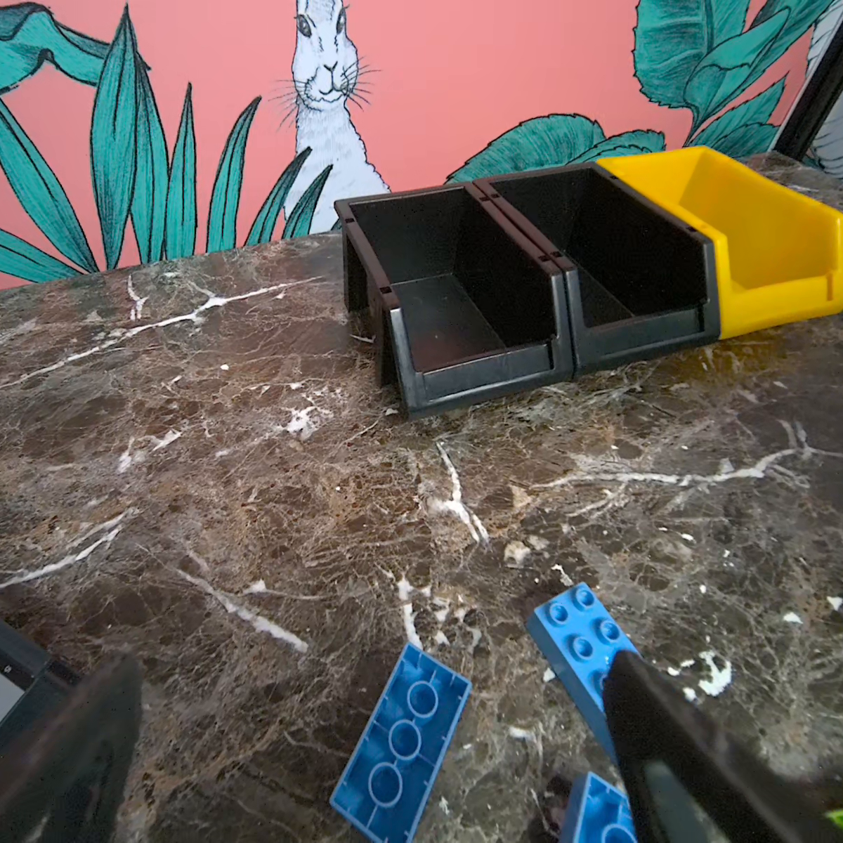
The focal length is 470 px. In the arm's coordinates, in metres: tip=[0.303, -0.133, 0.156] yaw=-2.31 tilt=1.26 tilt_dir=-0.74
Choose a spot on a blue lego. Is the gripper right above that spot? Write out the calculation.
Blue lego: at (392, 768)
Where the gripper would land: (365, 798)
Offset right in the picture ~ 0.010 m
Offset up in the picture ~ 0.008 m
Picture right, in the arm's axes = (cos(yaw), sin(yaw)) = (cos(-2.31), sin(-2.31)) = (-0.674, -0.739)
Picture up, in the arm's axes = (-sin(yaw), cos(yaw)) = (0.739, -0.674)
Move = offset right * picture right + offset up * picture up = 0.010 * (-0.674, -0.739) + 0.008 * (0.739, -0.674) = (-0.001, -0.013) m
New position = tip + move = (0.303, -0.133) + (-0.001, -0.013) = (0.302, -0.146) m
Distance to move = sqrt((-0.001)**2 + (-0.013)**2) = 0.013 m
Lined up (within 0.02 m)? 0.013 < 0.02, so yes
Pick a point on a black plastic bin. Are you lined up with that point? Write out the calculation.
Black plastic bin: at (453, 279)
Where the gripper would land: (365, 798)
Offset right in the picture ~ 0.086 m
Offset up in the picture ~ 0.360 m
Picture right, in the arm's axes = (cos(yaw), sin(yaw)) = (cos(-2.31), sin(-2.31)) = (-0.674, -0.739)
Picture up, in the arm's axes = (-sin(yaw), cos(yaw)) = (0.739, -0.674)
Move = offset right * picture right + offset up * picture up = 0.086 * (-0.674, -0.739) + 0.360 * (0.739, -0.674) = (0.208, -0.306) m
New position = tip + move = (0.303, -0.133) + (0.208, -0.306) = (0.511, -0.439) m
Distance to move = sqrt(0.208**2 + (-0.306)**2) = 0.370 m
Lined up (within 0.02 m)? 0.370 >= 0.02, so no
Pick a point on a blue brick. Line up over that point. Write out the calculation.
Blue brick: at (574, 630)
Where the gripper would land: (365, 798)
Offset right in the picture ~ 0.098 m
Offset up in the picture ~ 0.057 m
Picture right, in the arm's axes = (cos(yaw), sin(yaw)) = (cos(-2.31), sin(-2.31)) = (-0.674, -0.739)
Picture up, in the arm's axes = (-sin(yaw), cos(yaw)) = (0.739, -0.674)
Move = offset right * picture right + offset up * picture up = 0.098 * (-0.674, -0.739) + 0.057 * (0.739, -0.674) = (-0.024, -0.111) m
New position = tip + move = (0.303, -0.133) + (-0.024, -0.111) = (0.279, -0.244) m
Distance to move = sqrt((-0.024)**2 + (-0.111)**2) = 0.114 m
Lined up to begin with (within 0.02 m)? 0.114 >= 0.02, so no
